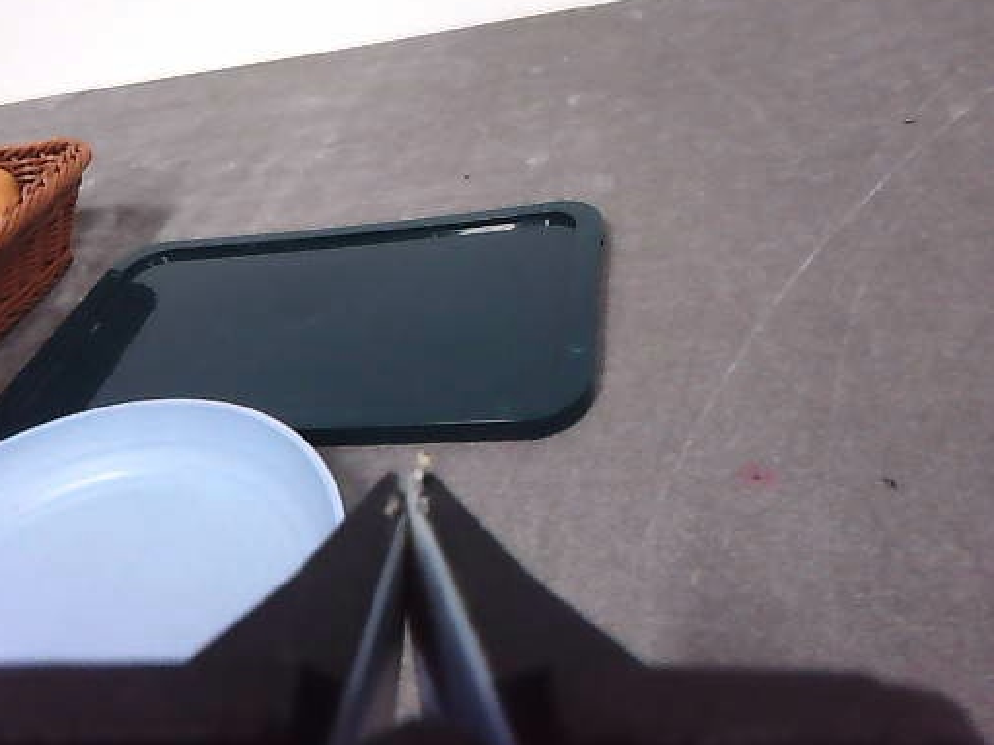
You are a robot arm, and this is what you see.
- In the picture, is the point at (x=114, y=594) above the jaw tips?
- no
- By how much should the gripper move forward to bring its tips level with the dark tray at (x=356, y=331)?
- 24.9 centimetres
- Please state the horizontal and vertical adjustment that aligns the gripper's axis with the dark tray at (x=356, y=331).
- left: 2.2 centimetres and down: 7.2 centimetres
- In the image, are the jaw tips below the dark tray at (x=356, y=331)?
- yes
